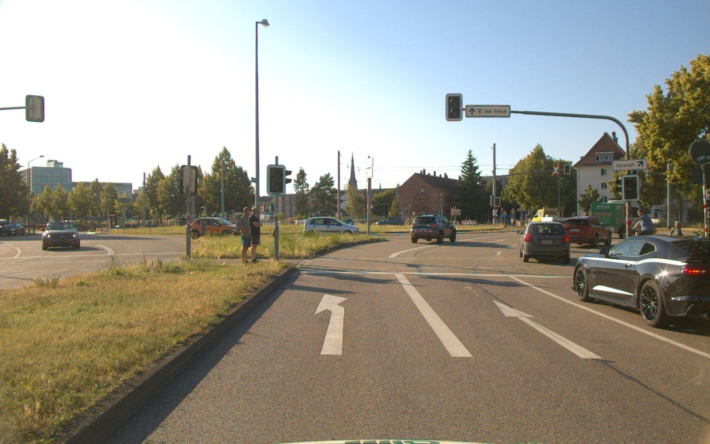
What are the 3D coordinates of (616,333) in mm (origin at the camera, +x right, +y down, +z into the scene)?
(3571, 1533, 8323)

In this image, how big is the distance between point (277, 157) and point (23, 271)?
28.8 ft

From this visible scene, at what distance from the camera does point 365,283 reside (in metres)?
14.0

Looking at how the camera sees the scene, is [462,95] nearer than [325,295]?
No

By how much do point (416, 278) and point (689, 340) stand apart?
8.04 m

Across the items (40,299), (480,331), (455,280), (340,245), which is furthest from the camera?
(340,245)

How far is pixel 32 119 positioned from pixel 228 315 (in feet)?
62.7

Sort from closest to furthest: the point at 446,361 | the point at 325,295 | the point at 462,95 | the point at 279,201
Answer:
the point at 446,361, the point at 325,295, the point at 279,201, the point at 462,95

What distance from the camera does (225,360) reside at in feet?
20.7

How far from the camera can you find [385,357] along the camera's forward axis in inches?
263

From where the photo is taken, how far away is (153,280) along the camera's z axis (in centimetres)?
1255

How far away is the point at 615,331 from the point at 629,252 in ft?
7.84

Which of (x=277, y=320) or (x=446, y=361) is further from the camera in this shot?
(x=277, y=320)

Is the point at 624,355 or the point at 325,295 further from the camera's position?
the point at 325,295

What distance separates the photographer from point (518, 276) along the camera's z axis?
16.3m

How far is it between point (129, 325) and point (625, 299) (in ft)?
25.8

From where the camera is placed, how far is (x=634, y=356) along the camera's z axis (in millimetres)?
6917

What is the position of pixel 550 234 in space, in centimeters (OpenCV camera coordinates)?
(677, 54, 2128)

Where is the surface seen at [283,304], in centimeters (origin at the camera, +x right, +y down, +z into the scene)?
(-135, 143, 1043)

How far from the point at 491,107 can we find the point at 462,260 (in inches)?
233

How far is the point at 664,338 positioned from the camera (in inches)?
315

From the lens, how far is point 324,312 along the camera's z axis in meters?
9.62

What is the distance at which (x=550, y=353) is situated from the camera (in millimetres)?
6974
